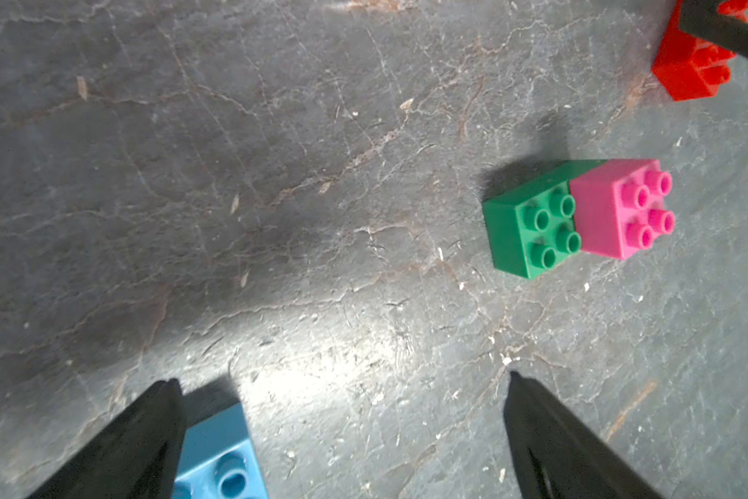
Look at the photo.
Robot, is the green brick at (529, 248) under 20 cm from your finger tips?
Yes.
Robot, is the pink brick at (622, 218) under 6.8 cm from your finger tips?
No.
